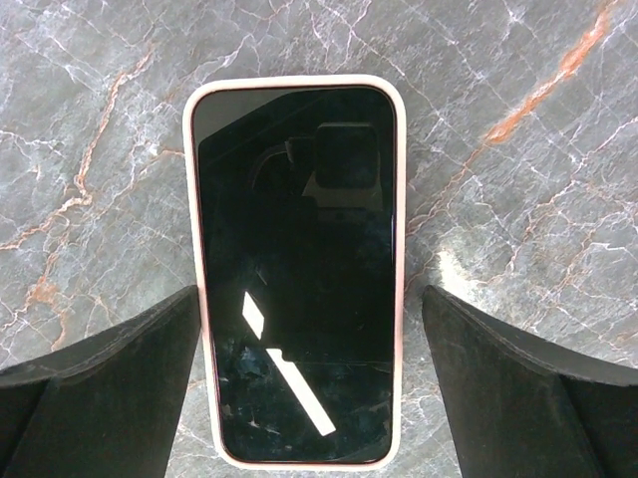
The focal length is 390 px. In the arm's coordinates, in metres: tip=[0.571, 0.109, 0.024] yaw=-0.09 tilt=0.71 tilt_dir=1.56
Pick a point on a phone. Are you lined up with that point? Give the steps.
Phone: at (295, 158)
Spot straight below the gripper: (312, 294)
Offset right in the image ~ -0.004 m
Offset up in the image ~ 0.050 m
Image right, in the arm's axes = (cos(yaw), sin(yaw)) = (cos(-0.09), sin(-0.09)) = (0.996, -0.090)
Image up, in the arm's axes = (-sin(yaw), cos(yaw)) = (0.090, 0.996)
Move = offset right * image right + offset up * image up = -0.004 * (0.996, -0.090) + 0.050 * (0.090, 0.996) = (0.001, 0.050) m
New position = tip + move = (0.571, 0.109) + (0.001, 0.050) = (0.572, 0.159) m
Length of the move = sqrt(0.001**2 + 0.050**2) = 0.050 m
Lined up (within 0.02 m)? 0.050 >= 0.02, so no
